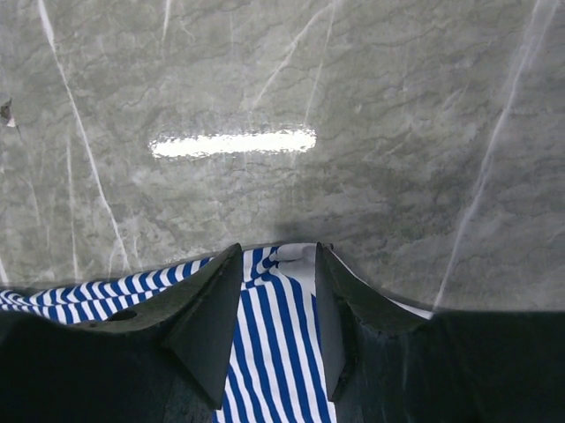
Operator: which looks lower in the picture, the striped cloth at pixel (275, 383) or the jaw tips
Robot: the striped cloth at pixel (275, 383)
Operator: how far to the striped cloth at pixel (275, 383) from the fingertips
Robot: 3.3in
